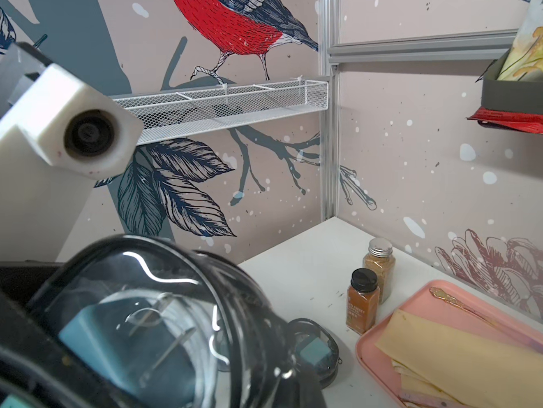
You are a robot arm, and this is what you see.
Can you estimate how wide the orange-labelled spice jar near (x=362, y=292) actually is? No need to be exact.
About 52mm, judging by the image.

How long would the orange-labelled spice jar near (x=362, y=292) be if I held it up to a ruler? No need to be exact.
Approximately 110mm.

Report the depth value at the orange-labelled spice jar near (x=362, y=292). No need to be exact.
Estimated at 451mm.

